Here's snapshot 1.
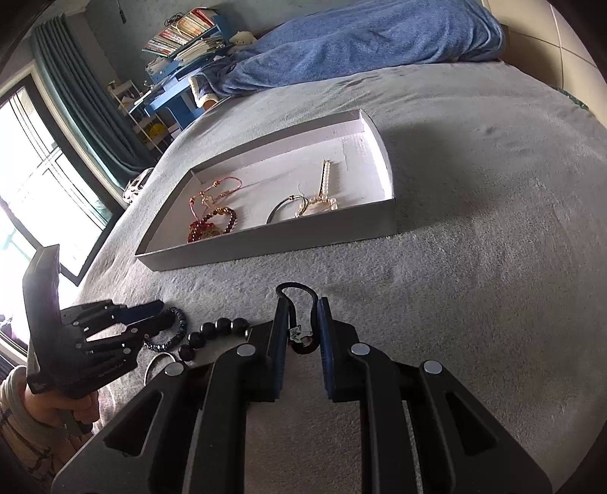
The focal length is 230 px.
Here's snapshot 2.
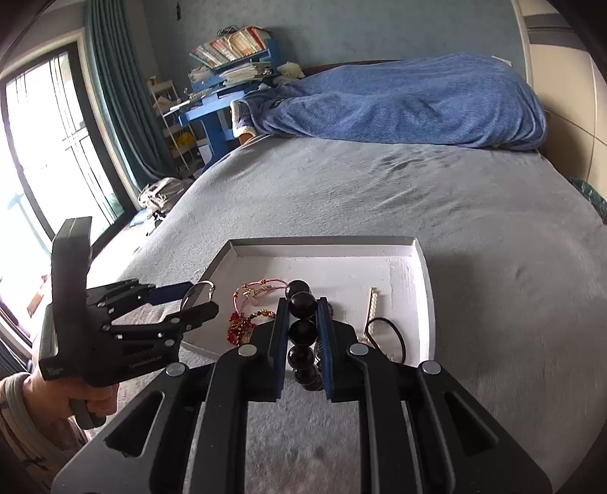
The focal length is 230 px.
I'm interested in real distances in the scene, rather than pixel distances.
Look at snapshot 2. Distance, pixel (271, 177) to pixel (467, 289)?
55.6 centimetres

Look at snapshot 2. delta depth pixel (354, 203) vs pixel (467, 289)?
21.1 centimetres

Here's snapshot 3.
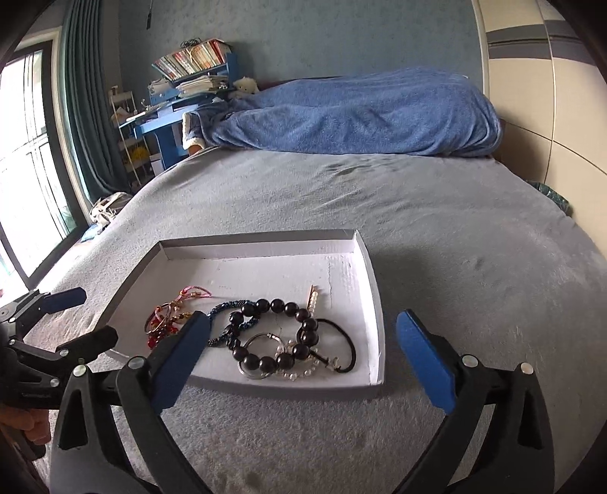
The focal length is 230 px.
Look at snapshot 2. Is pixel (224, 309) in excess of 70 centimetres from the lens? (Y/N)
N

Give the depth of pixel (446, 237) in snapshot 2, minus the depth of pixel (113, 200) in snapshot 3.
-92.9 centimetres

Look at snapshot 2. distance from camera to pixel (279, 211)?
48.3 centimetres

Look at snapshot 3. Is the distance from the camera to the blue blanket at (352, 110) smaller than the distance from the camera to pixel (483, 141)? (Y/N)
N

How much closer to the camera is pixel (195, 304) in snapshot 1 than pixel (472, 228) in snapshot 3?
11.9 centimetres

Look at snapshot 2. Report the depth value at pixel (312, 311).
11.6 centimetres

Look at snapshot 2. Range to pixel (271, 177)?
63.7 centimetres

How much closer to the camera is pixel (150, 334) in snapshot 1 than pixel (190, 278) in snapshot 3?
11.2 centimetres

